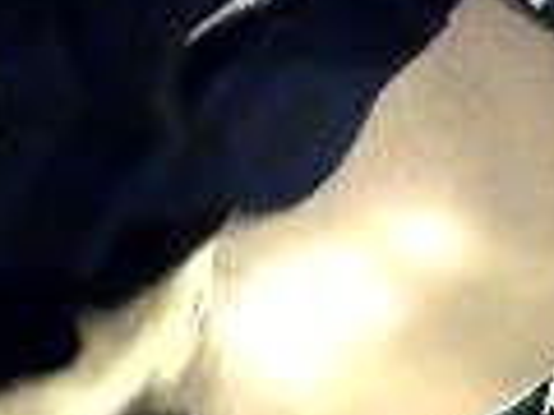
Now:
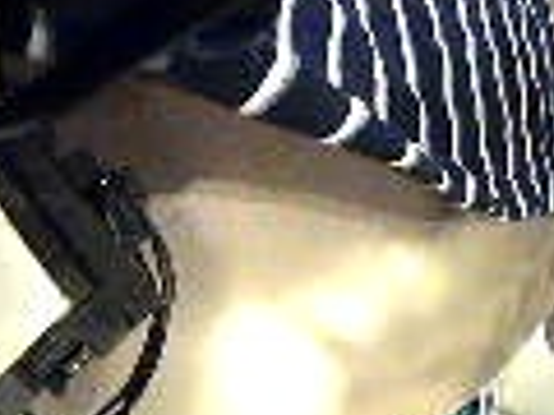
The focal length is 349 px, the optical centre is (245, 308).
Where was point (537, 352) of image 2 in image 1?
out of view
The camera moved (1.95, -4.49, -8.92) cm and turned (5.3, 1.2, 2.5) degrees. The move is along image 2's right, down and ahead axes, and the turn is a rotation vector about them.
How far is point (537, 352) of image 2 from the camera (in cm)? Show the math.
In image 1: out of view, so can't triangulate
Depth ≈ 31.6 cm
